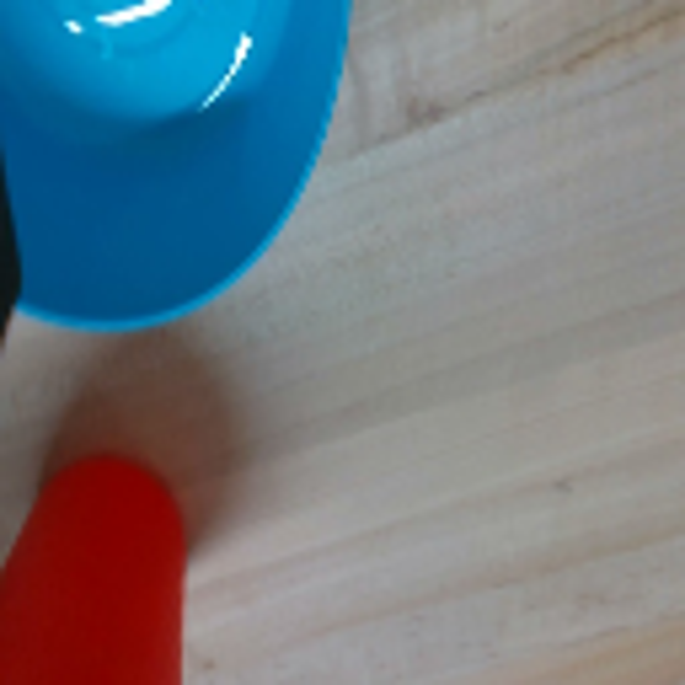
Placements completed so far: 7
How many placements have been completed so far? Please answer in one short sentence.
Seven placements have been completed so far.
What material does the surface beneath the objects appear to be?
Pale, grained wood
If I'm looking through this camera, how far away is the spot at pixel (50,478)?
Roughly 21.5 cm
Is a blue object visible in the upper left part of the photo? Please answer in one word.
Yes
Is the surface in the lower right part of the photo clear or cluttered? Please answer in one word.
Clear
